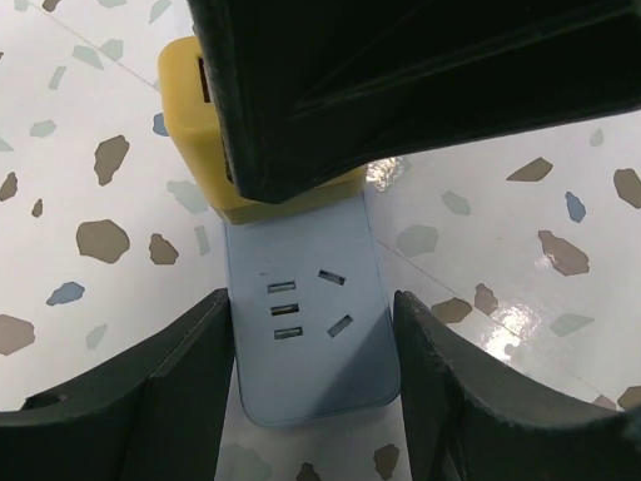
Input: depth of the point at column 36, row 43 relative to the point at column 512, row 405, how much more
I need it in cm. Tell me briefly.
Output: Roughly 12.2 centimetres.
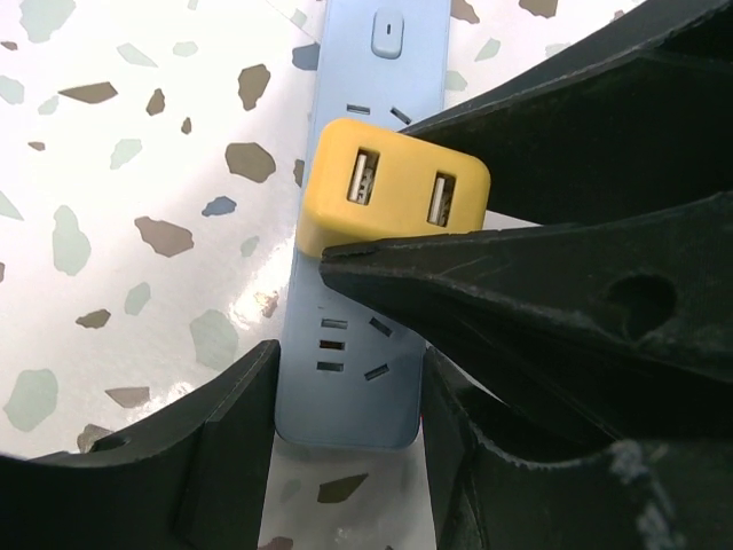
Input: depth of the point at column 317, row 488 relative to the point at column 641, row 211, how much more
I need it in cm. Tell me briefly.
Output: Roughly 4.2 centimetres.
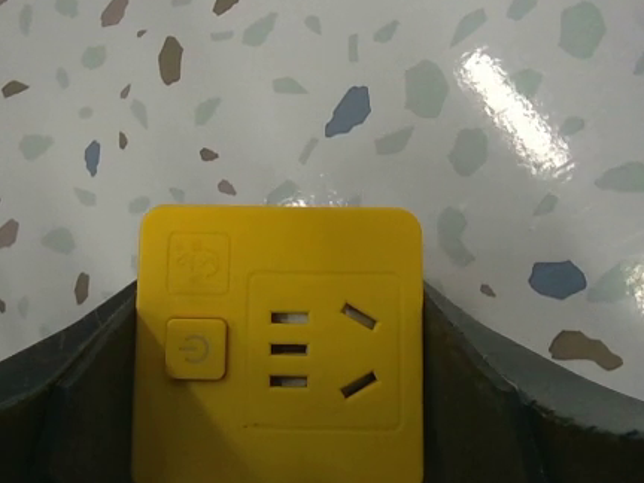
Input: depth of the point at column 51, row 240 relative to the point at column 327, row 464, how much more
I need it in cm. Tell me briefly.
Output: Roughly 14.6 centimetres.
